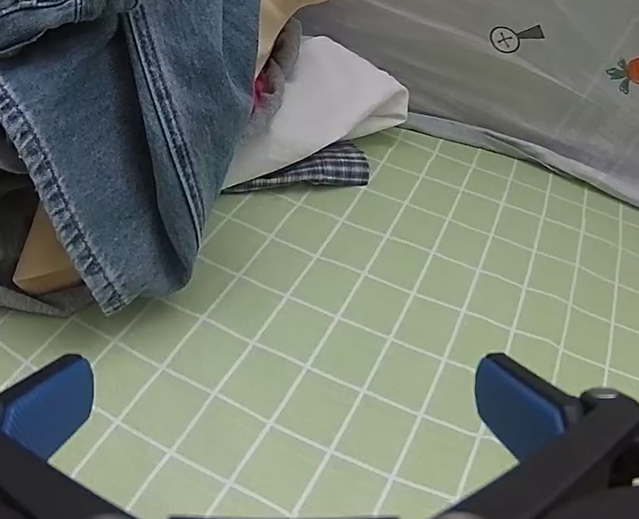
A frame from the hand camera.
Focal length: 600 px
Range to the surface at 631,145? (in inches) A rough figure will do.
It's about 20 inches away.
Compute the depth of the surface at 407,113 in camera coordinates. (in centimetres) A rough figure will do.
About 59 centimetres.
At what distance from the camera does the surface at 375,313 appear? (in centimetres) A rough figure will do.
Close to 45 centimetres.
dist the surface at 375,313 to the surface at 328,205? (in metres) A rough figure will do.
I'd say 0.13 metres.
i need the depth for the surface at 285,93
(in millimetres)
Approximately 518 millimetres.
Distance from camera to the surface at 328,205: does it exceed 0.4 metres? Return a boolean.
true
